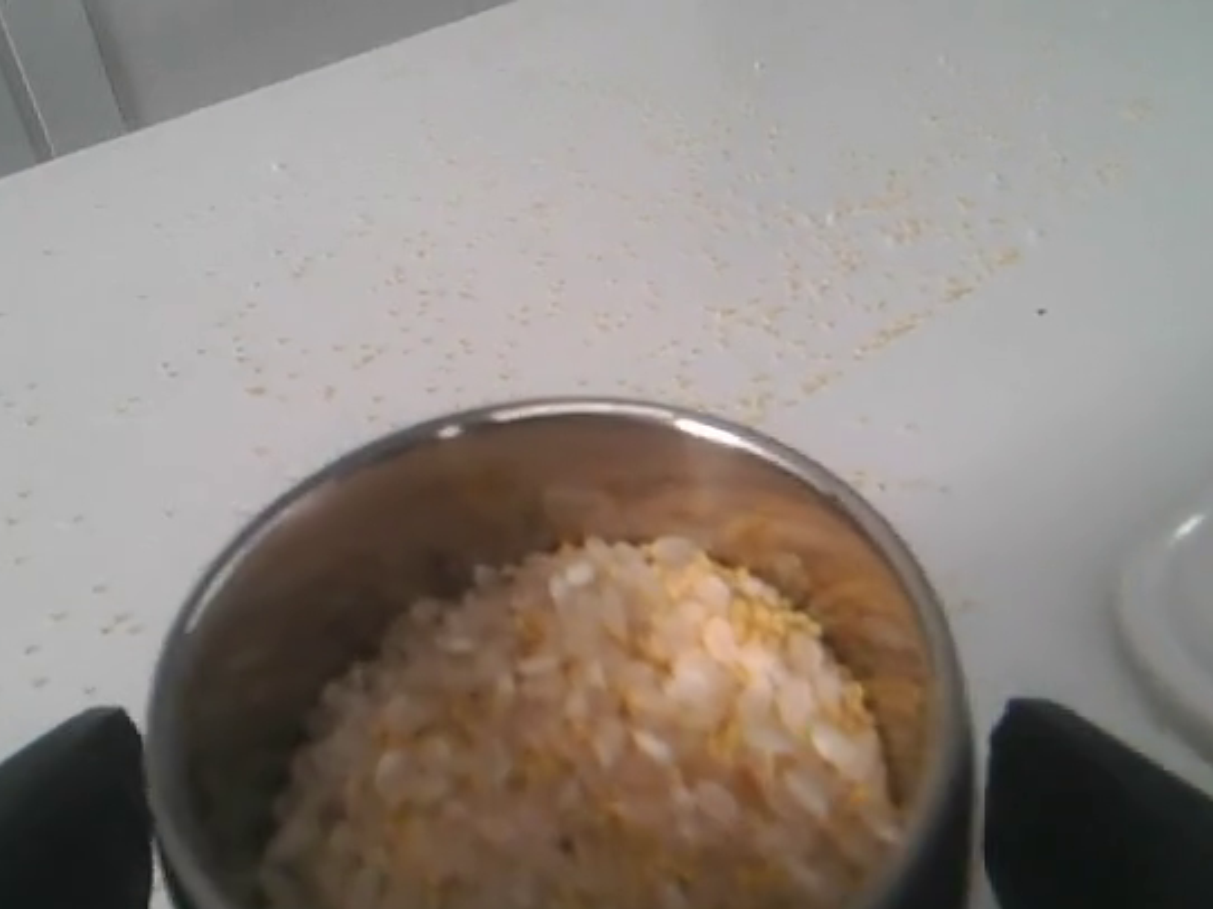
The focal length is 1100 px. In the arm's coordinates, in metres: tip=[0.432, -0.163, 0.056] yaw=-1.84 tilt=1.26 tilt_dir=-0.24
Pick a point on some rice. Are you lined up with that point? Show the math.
Rice: at (591, 795)
Where the gripper would land if lowered vertically: (567, 782)
Error right in the image ≈ 0.003 m
Error up in the image ≈ -0.006 m
Image right, in the arm's axes = (cos(yaw), sin(yaw)) = (cos(-1.84), sin(-1.84)) = (-0.266, -0.964)
Image up, in the arm's axes = (-sin(yaw), cos(yaw)) = (0.964, -0.266)
Move = error right × image right + error up × image up = 0.003 × (-0.266, -0.964) + (-0.006) × (0.964, -0.266) = (-0.007, -0.001) m
Goal = tip + move = (0.432, -0.163) + (-0.007, -0.001) = (0.425, -0.164) m
Distance to move = √((-0.007)² + (-0.001)²) = 0.007 m
Lined up (within 0.02 m)? 0.007 < 0.02, so yes
